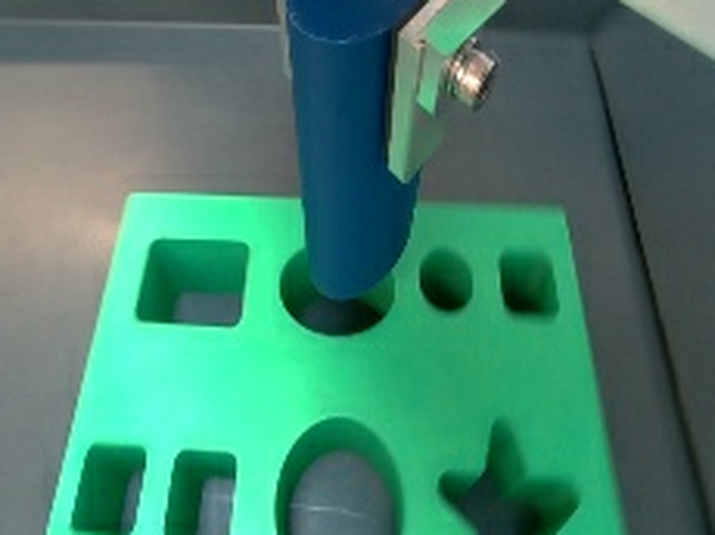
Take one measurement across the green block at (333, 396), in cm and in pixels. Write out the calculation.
Physical size ≈ 22.6 cm
Edge pixels: (82, 396), (595, 396)
Apparent size = 595 - 82 = 513 px
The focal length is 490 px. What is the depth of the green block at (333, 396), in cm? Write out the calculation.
Distance = focal length × physical size / apparent size = 490 × 22.6 / 513 = 21.6 cm
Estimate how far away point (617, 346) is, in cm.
26.8
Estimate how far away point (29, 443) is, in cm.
25.3
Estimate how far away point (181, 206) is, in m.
0.255
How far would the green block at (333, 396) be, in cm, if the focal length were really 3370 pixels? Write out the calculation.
Distance = focal length × physical size / apparent size = 3370 × 22.6 / 513 = 148.5 cm
